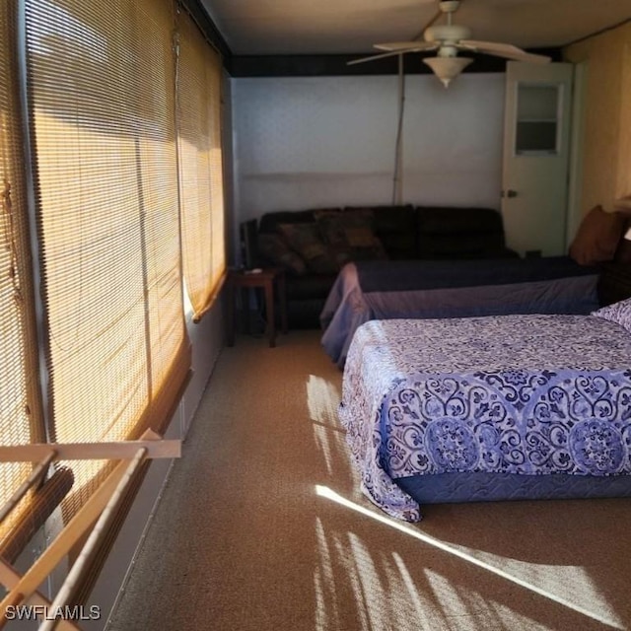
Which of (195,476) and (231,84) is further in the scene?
(231,84)

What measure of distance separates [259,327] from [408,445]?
3618 millimetres

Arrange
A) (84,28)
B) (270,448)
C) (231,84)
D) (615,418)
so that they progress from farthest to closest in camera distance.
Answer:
(231,84) → (270,448) → (615,418) → (84,28)

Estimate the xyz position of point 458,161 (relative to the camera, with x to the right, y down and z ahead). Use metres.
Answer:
(1.27, -1.37, 7.00)

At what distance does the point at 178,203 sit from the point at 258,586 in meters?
1.79

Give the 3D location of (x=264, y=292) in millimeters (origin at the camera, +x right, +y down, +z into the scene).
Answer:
(-401, -183, 6223)

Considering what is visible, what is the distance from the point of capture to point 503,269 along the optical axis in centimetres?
545

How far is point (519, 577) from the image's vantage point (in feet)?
8.67

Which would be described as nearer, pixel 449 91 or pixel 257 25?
pixel 257 25

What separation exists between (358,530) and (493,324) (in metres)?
1.41

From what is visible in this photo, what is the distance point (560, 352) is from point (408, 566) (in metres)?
1.19

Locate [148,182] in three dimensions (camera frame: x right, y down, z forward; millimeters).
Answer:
(-613, -487, 2891)

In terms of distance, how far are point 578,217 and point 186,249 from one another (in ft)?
13.0

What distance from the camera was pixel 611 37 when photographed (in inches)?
228

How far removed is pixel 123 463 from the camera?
158 centimetres

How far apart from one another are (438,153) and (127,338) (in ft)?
16.5

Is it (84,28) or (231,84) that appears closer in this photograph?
(84,28)

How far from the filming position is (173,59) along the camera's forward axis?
340 centimetres

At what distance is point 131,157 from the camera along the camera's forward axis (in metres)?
2.61

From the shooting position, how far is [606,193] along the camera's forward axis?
19.8ft

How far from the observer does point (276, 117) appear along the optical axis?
6891 millimetres

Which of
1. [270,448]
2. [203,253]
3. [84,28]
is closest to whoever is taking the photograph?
[84,28]

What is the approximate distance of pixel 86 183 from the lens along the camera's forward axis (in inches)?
80.9
